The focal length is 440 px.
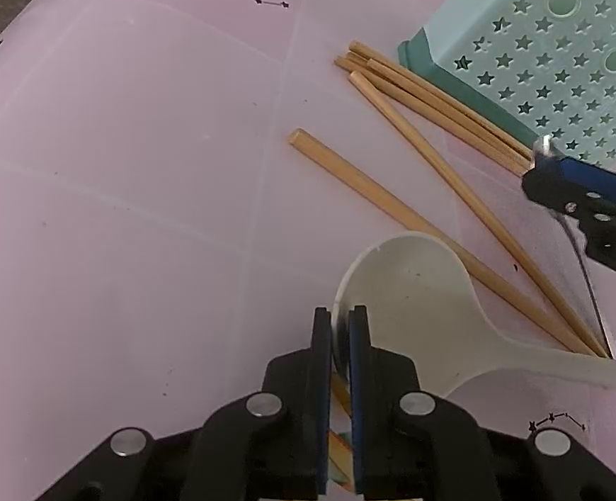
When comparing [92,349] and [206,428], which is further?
[92,349]

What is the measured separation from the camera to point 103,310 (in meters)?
0.10

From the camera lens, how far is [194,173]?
139 millimetres

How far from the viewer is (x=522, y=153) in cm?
26.0

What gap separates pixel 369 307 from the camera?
0.446ft

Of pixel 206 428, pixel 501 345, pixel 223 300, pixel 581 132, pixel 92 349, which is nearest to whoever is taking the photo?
pixel 206 428

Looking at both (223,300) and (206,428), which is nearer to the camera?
(206,428)

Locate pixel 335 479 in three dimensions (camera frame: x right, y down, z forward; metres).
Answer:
(0.007, 0.067, 0.114)

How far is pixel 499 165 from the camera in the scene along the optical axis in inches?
9.86

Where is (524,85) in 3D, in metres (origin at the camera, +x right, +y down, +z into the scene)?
(0.129, -0.098, 0.224)

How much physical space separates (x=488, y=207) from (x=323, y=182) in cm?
10.7

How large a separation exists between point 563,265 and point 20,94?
0.950 feet

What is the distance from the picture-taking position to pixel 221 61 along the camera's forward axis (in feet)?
0.55

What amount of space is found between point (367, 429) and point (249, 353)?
0.169 feet

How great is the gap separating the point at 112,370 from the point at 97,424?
0.01 m

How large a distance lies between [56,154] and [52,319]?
0.169 feet

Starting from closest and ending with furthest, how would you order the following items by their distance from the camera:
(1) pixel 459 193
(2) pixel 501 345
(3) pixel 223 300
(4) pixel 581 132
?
(3) pixel 223 300 → (2) pixel 501 345 → (1) pixel 459 193 → (4) pixel 581 132

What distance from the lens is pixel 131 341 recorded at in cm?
10.6

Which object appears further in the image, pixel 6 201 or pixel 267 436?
pixel 6 201

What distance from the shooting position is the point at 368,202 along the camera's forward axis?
173mm

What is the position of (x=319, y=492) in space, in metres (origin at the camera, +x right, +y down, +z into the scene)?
(0.001, 0.043, 0.069)

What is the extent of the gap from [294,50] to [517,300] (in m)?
0.16

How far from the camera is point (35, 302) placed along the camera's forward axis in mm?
96
